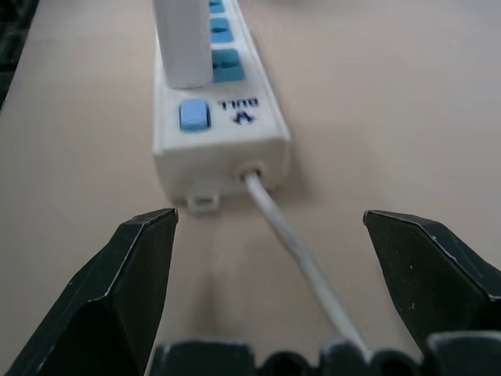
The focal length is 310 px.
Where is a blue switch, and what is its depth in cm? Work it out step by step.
Location: (195, 114)
Opposite edges: (178, 116), (209, 113)
Apparent size = sqrt((209 - 178)**2 + (116 - 113)**2) = 31 px
Physical size ~ 1.3 cm
Distance from the camera = focal length * physical size / apparent size = 310 * 1.3 / 31 = 13.0 cm
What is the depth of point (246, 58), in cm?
16.8
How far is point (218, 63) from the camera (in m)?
0.161
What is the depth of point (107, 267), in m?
0.062
